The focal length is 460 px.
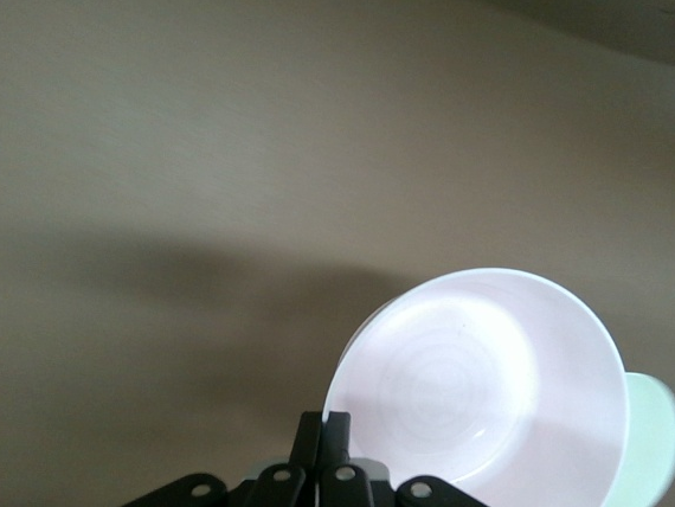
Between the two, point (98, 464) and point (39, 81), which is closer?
point (39, 81)

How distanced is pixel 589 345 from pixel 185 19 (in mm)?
254

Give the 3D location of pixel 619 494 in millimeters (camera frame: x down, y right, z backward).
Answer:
(189, 222, -345)

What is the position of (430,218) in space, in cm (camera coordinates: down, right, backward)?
(-2.3, 6.1, -30.0)

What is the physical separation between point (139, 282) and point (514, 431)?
0.209 metres

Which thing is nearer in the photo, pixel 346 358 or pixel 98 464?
pixel 346 358

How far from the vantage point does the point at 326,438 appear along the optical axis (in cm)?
13.9

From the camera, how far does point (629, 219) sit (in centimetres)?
33.9

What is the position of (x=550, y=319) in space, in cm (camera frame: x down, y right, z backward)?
(2.5, 8.0, -16.9)

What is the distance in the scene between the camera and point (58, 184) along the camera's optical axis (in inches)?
9.69

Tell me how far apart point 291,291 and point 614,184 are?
24.9 cm

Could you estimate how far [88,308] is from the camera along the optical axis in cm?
25.7

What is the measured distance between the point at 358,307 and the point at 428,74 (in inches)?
6.04

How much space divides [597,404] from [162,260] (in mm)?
225

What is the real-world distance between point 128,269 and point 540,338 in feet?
0.704

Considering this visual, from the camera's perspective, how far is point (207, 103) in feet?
0.853

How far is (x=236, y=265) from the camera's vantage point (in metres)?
0.273

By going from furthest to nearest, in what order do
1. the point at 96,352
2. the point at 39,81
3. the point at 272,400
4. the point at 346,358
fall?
the point at 272,400 → the point at 96,352 → the point at 39,81 → the point at 346,358

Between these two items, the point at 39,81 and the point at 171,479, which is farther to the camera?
the point at 171,479

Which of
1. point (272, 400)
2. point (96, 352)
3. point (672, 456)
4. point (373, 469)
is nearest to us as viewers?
point (373, 469)

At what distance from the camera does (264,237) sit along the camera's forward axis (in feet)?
0.904

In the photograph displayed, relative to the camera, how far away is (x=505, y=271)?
0.150 metres

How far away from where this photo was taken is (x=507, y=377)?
192mm
